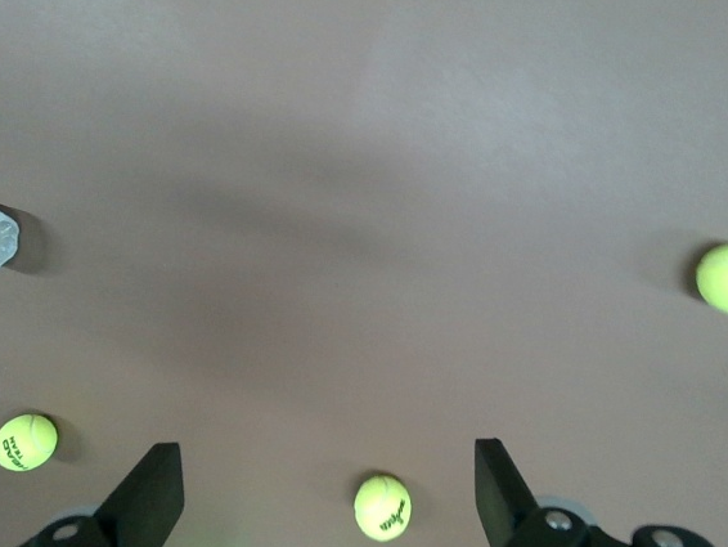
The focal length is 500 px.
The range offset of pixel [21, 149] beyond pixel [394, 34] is 8 centimetres.
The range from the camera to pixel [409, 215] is 53 centimetres.
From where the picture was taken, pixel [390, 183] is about 52 centimetres away.
